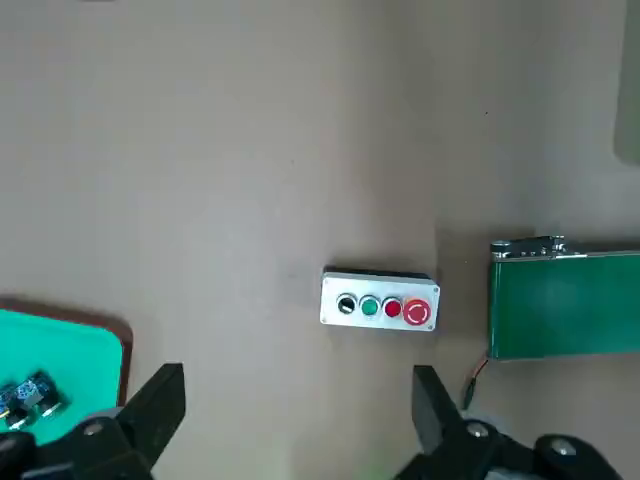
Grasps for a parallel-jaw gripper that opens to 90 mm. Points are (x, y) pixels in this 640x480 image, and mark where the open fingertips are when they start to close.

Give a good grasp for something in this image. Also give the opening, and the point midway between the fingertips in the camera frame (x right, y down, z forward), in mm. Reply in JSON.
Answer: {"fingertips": [[389, 330], [399, 274]], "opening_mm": 87, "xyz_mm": [107, 84, 572]}

